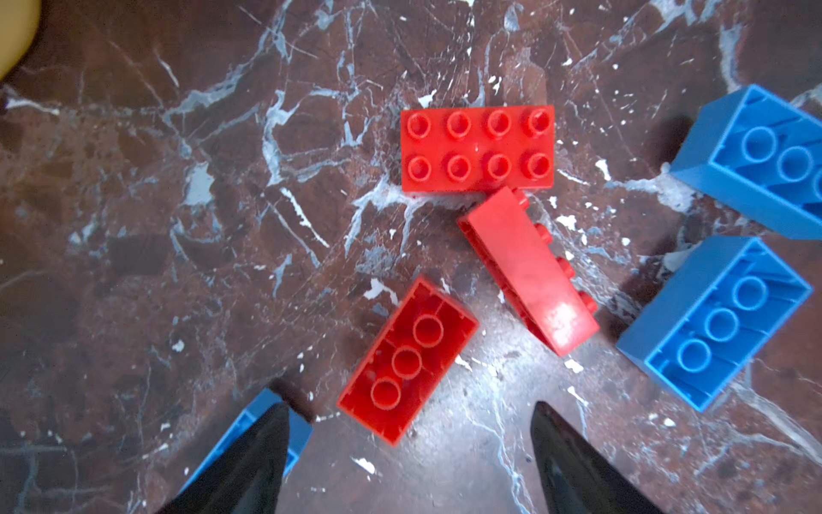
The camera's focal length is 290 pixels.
Advance the TCP 1.6 cm along its approach direction: would it remain short of the blue plastic brick at (732,295)?
Answer:
Yes.
Advance the TCP 2.4 cm along its approach direction: would it remain short of the red lego at (426,333)?
Answer:
Yes.
Gripper vs the blue plastic brick at (732,295) in the camera picture: move up or move down to point straight at it?
Answer:
up
sideways move needed to align with the blue plastic brick at (732,295)? Use cm.
Answer:
right: 13.4
